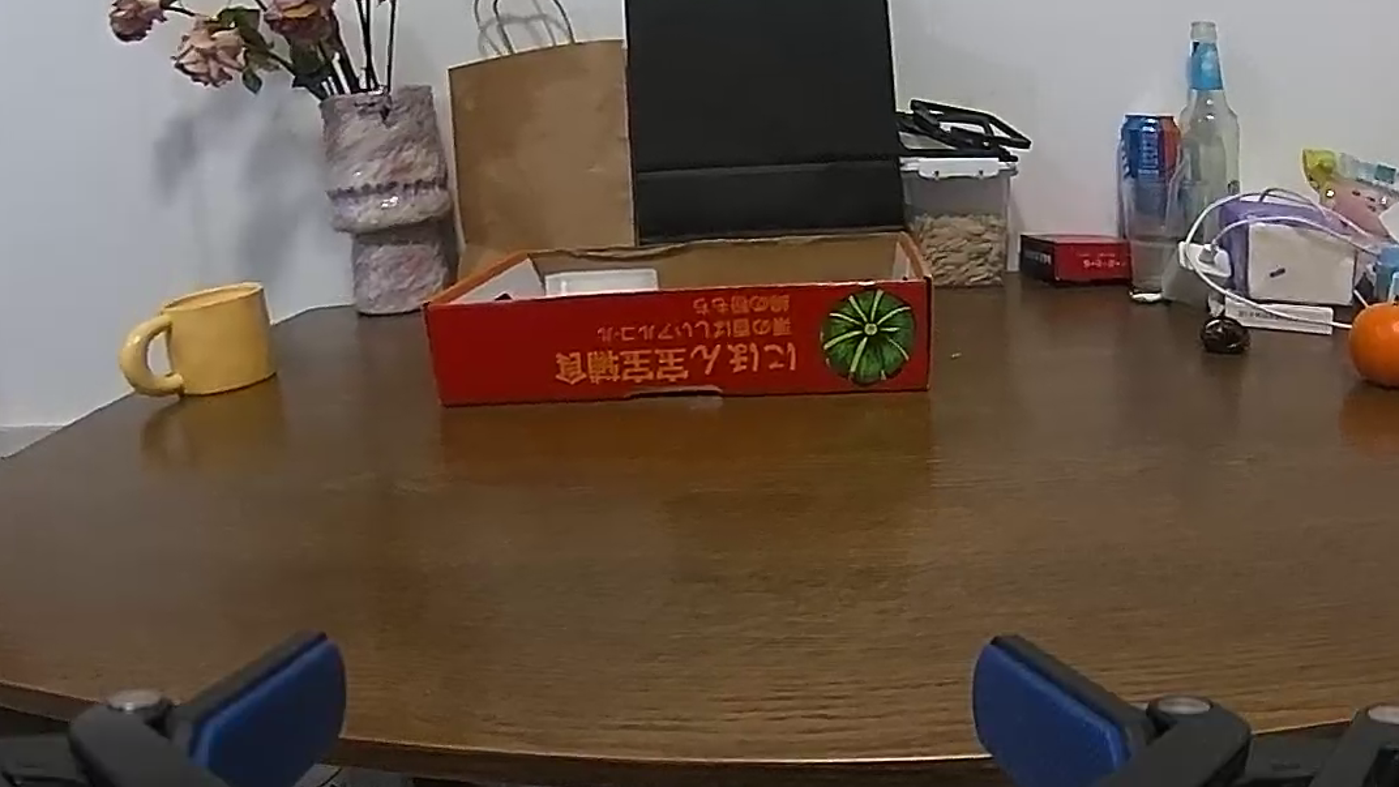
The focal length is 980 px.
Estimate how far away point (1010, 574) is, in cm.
36.6
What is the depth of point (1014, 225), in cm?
97.1
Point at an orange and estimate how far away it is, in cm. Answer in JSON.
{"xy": [1389, 339], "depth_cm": 50.7}
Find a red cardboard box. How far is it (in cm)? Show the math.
Position in the image: (758, 316)
Edge pixels: (427, 327), (929, 310)
Apparent size = √((929 - 427)² + (327 - 310)²) = 502 px
Physical size ≈ 32.2 cm
Distance = focal length × physical size / apparent size = 980 × 32.2 / 502 = 62.9 cm
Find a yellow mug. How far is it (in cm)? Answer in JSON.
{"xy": [214, 328], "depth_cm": 73.7}
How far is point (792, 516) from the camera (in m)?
0.44
